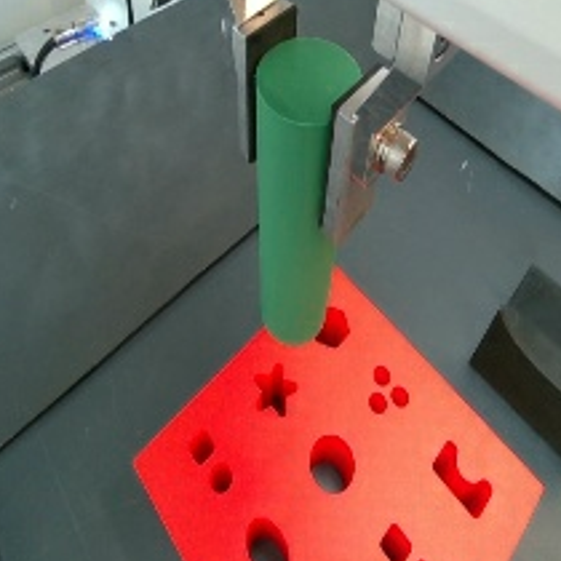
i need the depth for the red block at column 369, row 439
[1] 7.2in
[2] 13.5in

[2]

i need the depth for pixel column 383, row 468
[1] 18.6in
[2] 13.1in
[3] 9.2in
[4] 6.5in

[2]

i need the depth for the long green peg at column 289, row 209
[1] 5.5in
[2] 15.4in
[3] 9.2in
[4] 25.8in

[1]

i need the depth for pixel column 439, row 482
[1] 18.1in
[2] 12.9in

[2]

